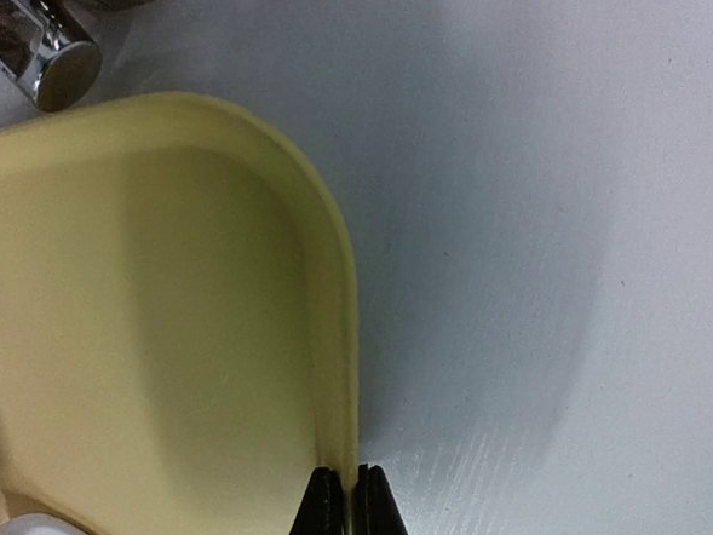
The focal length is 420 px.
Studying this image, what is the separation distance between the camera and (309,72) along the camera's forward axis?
0.254 ft

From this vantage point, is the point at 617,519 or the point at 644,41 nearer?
the point at 644,41

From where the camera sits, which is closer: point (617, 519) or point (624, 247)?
point (624, 247)

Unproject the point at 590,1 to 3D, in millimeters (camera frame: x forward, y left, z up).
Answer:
(72, -54, 61)

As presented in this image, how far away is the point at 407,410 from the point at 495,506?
0.048 meters

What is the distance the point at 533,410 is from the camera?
0.097 meters

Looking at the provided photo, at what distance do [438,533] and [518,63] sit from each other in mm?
129

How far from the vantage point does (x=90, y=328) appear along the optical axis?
0.090 metres

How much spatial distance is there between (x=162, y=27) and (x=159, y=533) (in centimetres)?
14.3

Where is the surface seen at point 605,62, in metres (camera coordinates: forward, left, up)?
(0.076, -0.057, 0.047)

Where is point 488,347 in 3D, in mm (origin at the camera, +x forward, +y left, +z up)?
(93, -31, -19)

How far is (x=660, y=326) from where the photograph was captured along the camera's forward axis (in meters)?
0.092

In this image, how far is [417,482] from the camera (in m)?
0.103

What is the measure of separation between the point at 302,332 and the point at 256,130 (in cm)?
4.4

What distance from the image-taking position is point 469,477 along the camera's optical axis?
0.103 meters

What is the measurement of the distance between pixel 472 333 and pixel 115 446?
101mm

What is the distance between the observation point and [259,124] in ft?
0.256

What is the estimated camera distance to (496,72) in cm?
7.7

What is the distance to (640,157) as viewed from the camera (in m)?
0.082

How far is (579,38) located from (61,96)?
0.367ft
